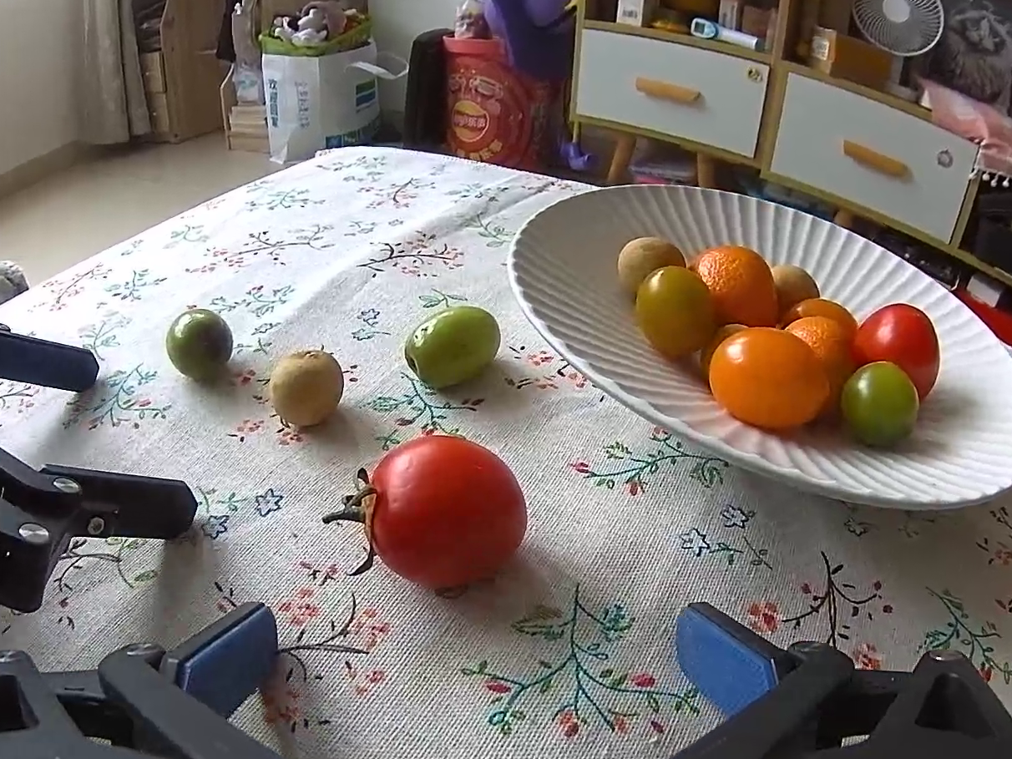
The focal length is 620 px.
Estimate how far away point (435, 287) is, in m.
0.273
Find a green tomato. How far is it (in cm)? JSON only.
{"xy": [878, 401], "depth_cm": 16.2}
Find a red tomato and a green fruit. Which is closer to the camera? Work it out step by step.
Red tomato: at (897, 332), depth ≈ 17.3 cm
Green fruit: at (456, 344), depth ≈ 20.8 cm
Compare the depths: 17.3 < 20.8
Closer: red tomato
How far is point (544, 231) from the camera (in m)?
0.224
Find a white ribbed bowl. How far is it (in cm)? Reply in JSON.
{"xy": [971, 446], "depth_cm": 15.7}
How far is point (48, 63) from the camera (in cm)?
142.3
